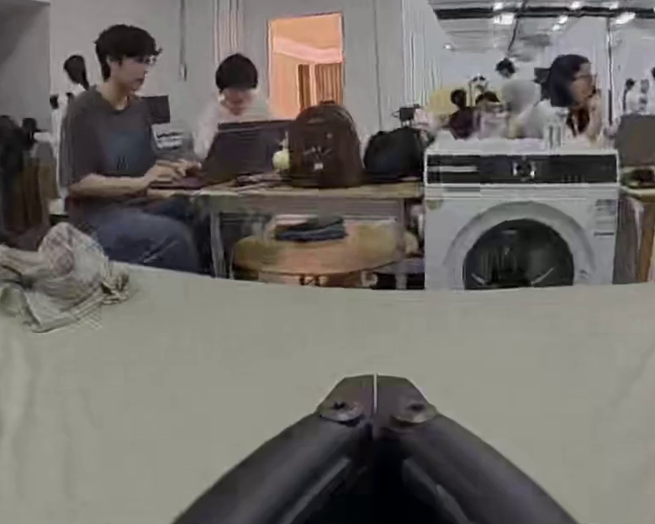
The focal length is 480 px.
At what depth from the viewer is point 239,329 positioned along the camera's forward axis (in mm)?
917

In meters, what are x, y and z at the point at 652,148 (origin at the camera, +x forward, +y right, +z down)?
(1.514, 1.250, -0.393)

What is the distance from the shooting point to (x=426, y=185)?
1391mm

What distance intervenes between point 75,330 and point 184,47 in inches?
234.76

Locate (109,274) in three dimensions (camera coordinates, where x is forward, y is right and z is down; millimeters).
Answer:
(1030, -496, 43)

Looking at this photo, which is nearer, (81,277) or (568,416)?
(568,416)

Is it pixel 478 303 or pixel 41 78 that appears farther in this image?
pixel 41 78

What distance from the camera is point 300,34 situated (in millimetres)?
6029

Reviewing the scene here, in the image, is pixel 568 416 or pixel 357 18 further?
pixel 357 18

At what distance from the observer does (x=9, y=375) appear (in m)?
0.692

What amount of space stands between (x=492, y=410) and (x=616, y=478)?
19.9 cm

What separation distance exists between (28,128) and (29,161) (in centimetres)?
33.4

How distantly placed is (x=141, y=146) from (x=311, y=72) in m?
4.806

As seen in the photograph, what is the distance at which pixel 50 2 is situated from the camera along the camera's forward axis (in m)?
4.129

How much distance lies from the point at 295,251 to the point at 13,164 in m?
3.815

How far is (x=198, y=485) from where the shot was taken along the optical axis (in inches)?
19.95

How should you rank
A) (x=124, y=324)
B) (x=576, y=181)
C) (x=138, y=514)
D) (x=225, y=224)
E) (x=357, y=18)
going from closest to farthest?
(x=138, y=514), (x=124, y=324), (x=576, y=181), (x=225, y=224), (x=357, y=18)

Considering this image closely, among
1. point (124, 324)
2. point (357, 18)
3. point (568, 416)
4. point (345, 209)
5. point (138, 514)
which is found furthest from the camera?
point (357, 18)

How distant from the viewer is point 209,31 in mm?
5739

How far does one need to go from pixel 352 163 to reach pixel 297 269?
47.5cm

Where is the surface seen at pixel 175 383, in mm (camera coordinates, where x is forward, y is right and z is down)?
(722, -238, 194)

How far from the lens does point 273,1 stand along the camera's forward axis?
19.396ft

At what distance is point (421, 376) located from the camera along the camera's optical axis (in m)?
0.715
